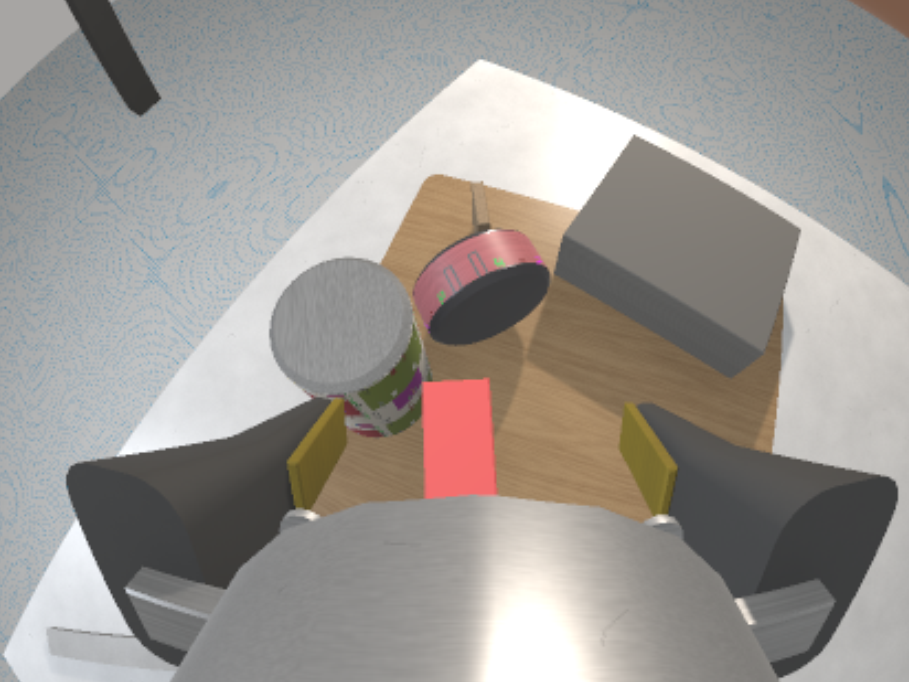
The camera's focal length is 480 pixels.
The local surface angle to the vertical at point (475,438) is 90°.
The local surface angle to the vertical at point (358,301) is 90°.
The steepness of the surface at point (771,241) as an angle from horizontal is 0°.
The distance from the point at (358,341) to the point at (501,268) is 0.091 m.
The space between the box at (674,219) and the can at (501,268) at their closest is 0.022 m.
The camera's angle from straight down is 23°.
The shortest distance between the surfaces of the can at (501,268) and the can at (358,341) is 0.006 m.
